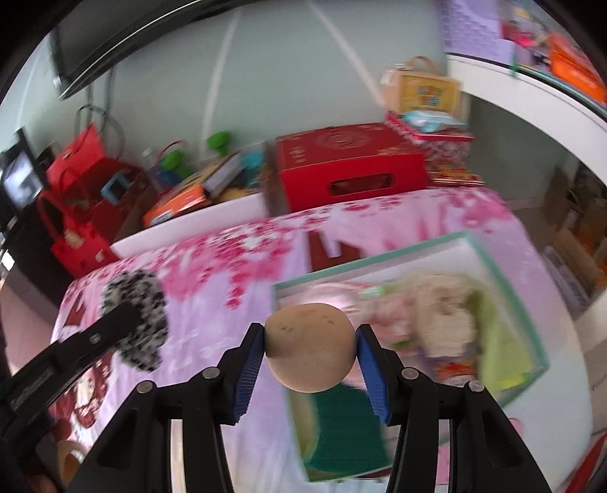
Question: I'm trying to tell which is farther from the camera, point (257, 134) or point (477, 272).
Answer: point (257, 134)

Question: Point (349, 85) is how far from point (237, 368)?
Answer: approx. 722 mm

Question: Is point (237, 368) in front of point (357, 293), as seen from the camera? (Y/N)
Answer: Y

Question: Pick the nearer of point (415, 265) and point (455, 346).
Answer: point (455, 346)

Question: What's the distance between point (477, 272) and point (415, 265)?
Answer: approx. 98 mm

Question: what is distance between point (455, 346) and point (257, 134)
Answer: approx. 691 mm

